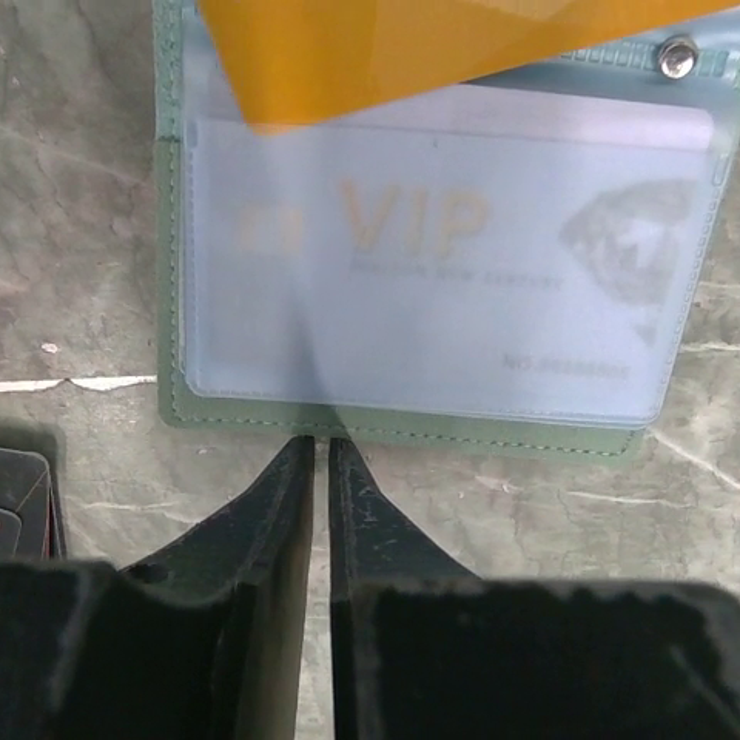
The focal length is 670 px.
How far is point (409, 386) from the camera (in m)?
0.132
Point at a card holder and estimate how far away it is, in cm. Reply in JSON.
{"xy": [421, 417], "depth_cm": 13.6}
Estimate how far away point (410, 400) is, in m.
0.134
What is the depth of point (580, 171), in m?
0.113
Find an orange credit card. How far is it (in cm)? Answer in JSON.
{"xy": [421, 53], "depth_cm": 10.5}
